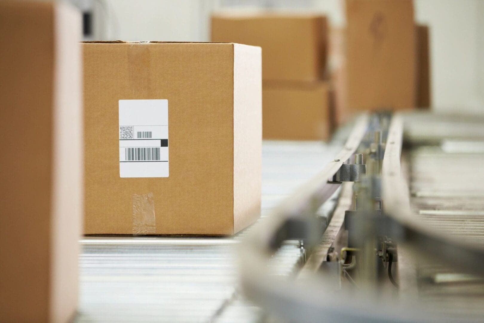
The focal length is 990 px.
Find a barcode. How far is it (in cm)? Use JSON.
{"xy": [142, 154], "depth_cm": 194.8}
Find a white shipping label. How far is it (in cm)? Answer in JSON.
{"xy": [143, 137], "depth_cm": 195.0}
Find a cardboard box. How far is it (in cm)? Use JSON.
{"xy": [185, 146], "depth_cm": 193.1}
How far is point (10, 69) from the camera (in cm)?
137.7
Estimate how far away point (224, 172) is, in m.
1.93
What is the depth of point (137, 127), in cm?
194.6
